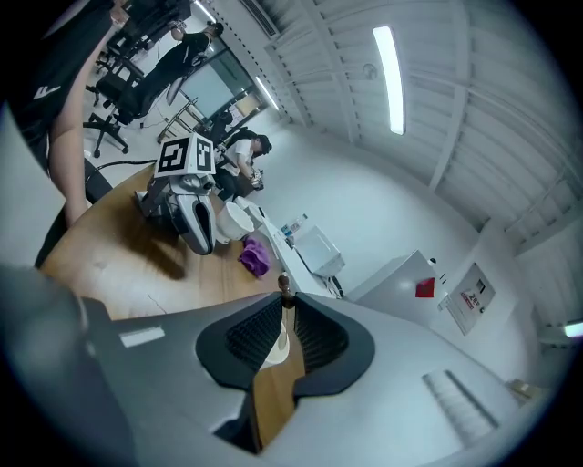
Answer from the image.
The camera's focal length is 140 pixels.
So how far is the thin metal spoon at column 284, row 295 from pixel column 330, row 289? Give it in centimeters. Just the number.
114.6
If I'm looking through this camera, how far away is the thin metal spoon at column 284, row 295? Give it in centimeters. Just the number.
11.1
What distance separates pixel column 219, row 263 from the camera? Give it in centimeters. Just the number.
29.4
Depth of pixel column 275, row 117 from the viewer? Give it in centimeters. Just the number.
368.0
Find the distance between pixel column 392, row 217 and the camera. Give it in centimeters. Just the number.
154.8
